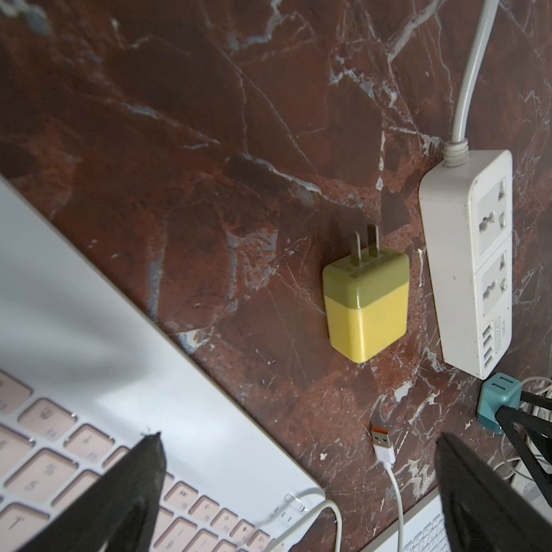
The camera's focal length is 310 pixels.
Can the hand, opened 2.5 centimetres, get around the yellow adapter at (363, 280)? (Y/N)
N

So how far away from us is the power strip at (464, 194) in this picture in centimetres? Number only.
16.8

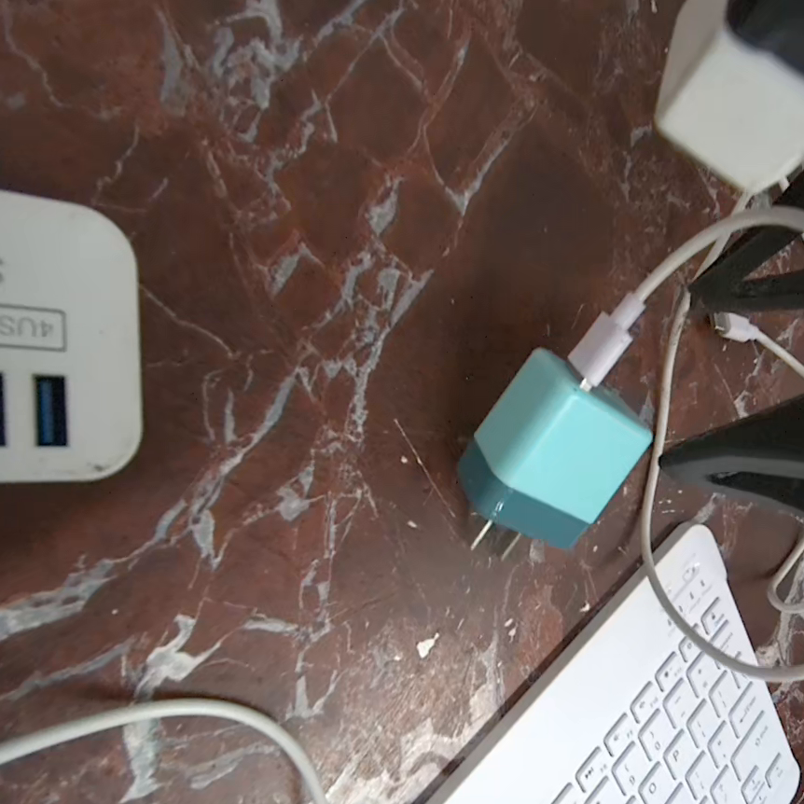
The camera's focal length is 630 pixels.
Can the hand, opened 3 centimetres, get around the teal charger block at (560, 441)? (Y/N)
N

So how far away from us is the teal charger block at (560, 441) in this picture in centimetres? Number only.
17.4

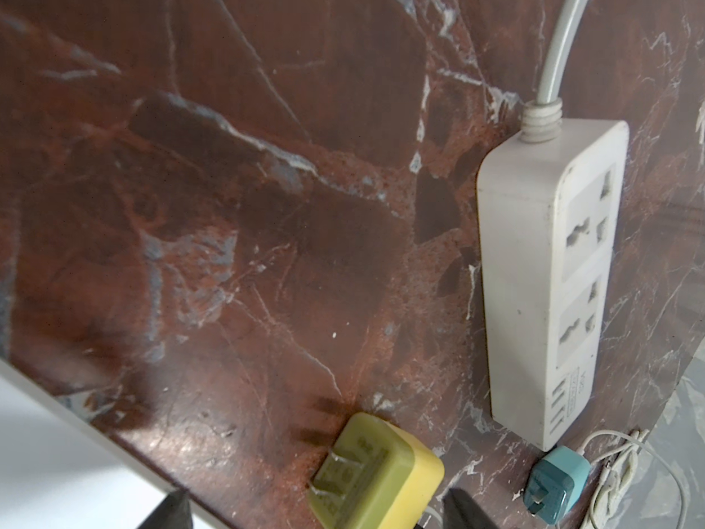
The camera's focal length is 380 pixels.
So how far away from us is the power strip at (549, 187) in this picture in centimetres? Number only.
12.9

